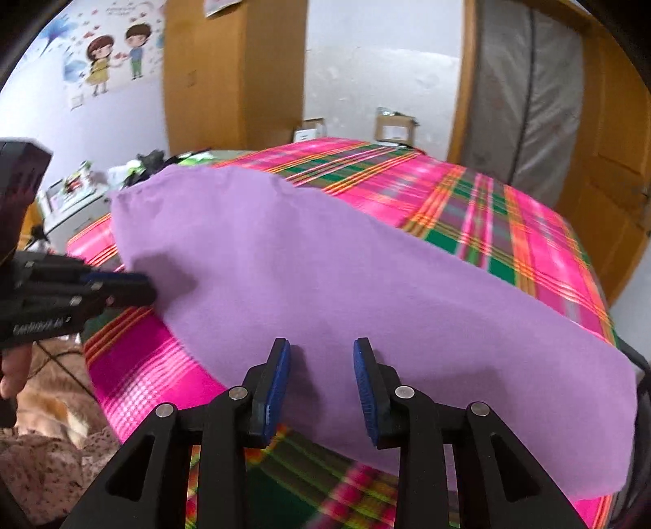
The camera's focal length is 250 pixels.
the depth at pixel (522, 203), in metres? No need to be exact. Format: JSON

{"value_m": 0.40}

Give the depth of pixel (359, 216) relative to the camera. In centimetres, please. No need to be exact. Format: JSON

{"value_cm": 22}

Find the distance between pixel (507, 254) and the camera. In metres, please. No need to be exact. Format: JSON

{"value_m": 0.24}

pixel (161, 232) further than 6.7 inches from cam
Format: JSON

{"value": true}

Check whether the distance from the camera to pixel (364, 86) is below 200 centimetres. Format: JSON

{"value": true}

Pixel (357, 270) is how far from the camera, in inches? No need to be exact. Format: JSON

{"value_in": 7}

